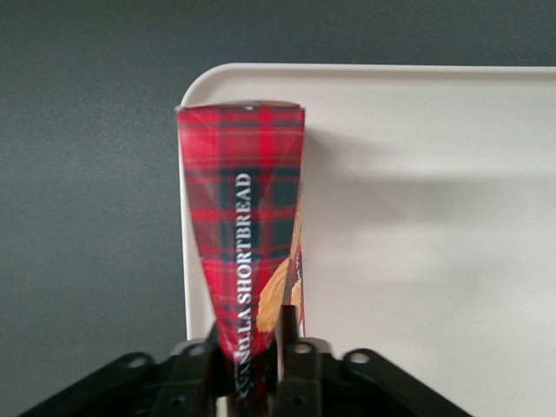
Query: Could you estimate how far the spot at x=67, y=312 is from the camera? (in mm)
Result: Approximately 223 millimeters
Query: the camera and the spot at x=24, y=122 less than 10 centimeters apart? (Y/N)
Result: N
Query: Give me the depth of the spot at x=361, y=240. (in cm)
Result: Approximately 21.2 centimeters
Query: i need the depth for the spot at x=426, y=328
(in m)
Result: Approximately 0.222 meters
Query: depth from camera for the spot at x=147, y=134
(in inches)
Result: Approximately 8.0 inches
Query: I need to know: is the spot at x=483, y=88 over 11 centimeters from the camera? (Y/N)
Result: Y
